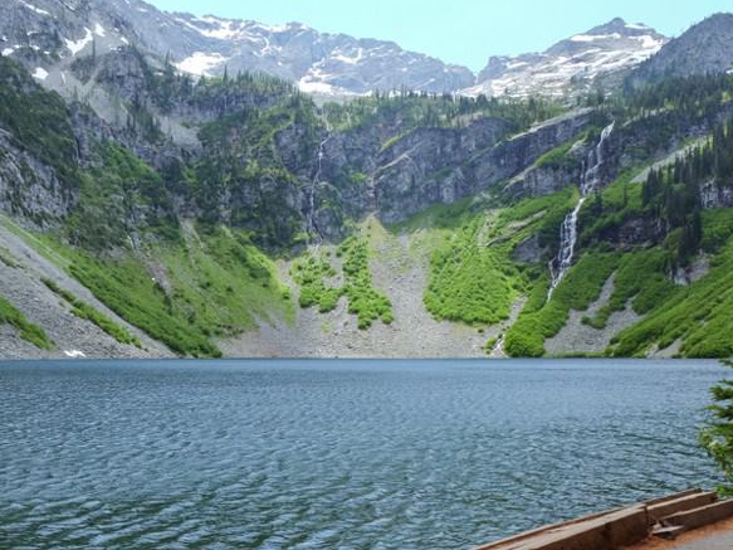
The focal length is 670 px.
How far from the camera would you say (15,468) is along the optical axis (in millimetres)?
32530

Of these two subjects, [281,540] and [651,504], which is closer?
[651,504]

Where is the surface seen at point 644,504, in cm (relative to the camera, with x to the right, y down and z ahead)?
(583, 480, 1376)

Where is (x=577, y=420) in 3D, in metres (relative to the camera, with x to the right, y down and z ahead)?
(17.14, 11.83, 53.53)

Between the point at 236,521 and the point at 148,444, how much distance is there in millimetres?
19152

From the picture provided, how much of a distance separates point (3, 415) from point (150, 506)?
1252 inches

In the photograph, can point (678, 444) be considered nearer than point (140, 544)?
No

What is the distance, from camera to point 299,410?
61.0 meters

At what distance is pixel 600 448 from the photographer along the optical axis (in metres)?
39.5

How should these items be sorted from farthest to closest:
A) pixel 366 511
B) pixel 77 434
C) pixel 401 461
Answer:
pixel 77 434 > pixel 401 461 > pixel 366 511

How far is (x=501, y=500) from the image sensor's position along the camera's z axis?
27080 millimetres

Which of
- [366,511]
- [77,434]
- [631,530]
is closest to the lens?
[631,530]

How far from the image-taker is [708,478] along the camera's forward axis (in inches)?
1181

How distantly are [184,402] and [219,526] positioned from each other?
4633 cm

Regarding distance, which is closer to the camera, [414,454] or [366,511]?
[366,511]

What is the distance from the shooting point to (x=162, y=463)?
35.0m

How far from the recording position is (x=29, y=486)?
94.7 ft

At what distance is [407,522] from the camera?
23879 mm

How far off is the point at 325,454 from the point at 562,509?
16209 mm

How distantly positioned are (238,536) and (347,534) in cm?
360

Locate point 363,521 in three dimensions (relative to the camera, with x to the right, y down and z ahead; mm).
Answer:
(-72, 8897, 24034)

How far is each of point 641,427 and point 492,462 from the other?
18.6m

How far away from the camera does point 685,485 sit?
28847 millimetres
